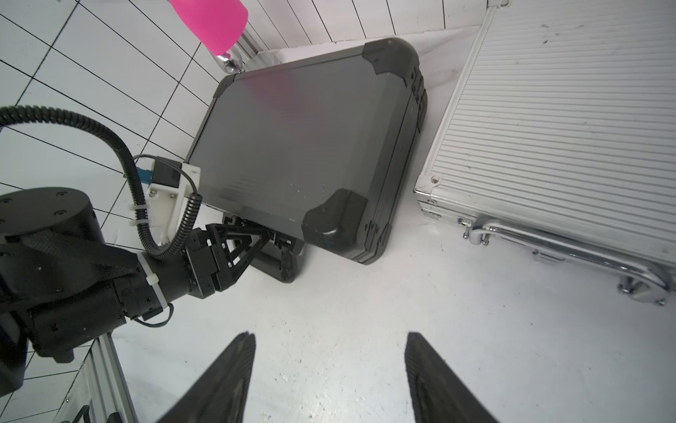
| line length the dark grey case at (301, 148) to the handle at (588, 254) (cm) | 24.1 |
